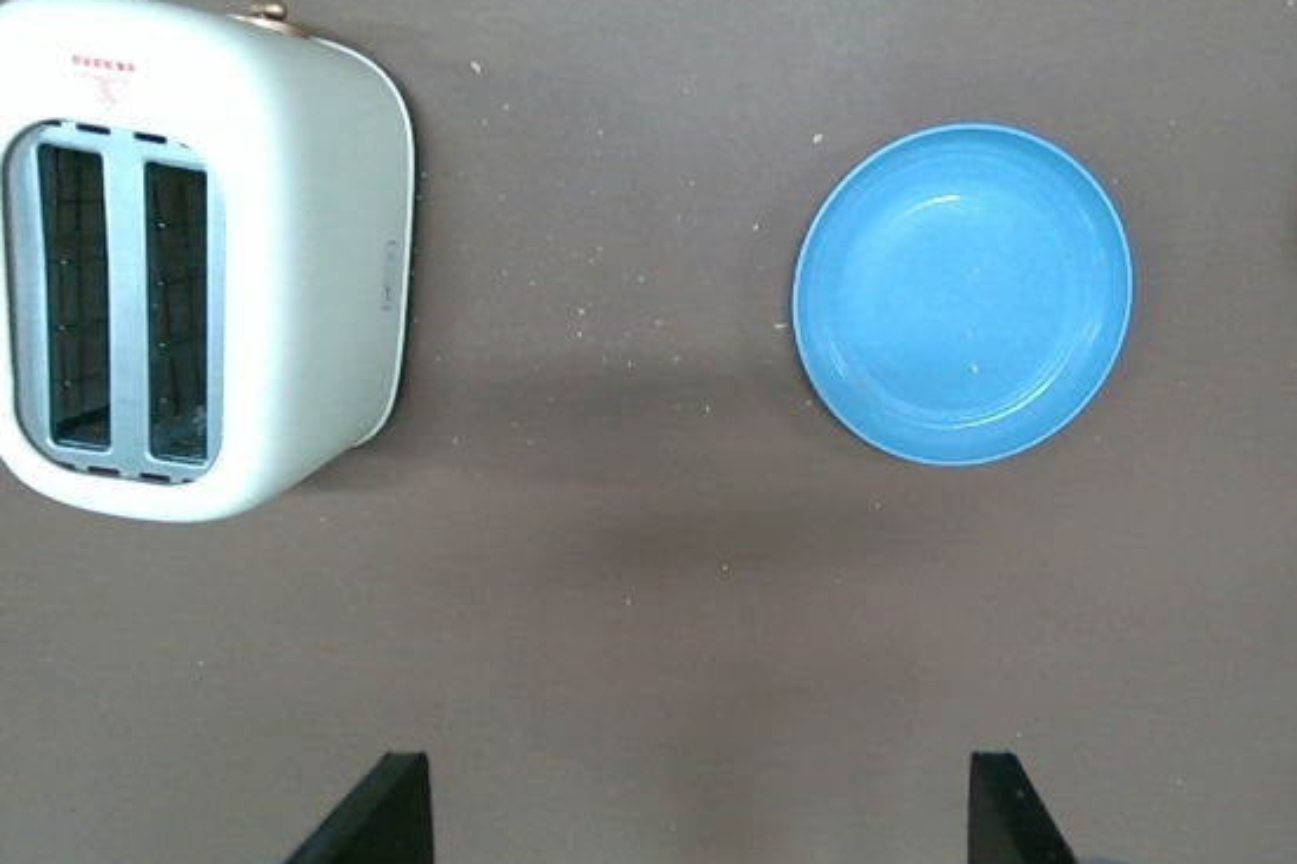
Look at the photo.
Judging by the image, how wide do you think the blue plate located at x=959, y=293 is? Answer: To fit around the blue plate located at x=959, y=293, the fingers should spread 0.201 m.
